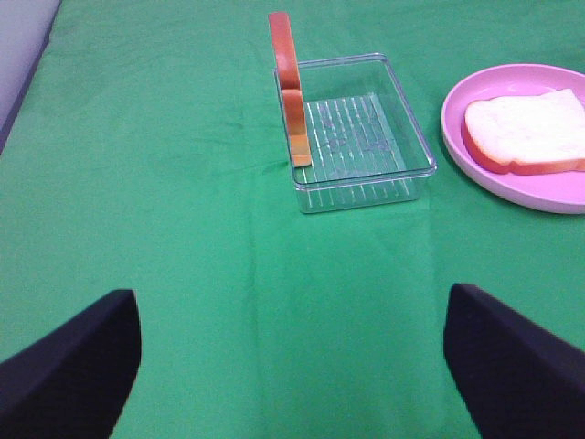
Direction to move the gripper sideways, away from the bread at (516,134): left.
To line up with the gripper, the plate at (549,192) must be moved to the left in this image.
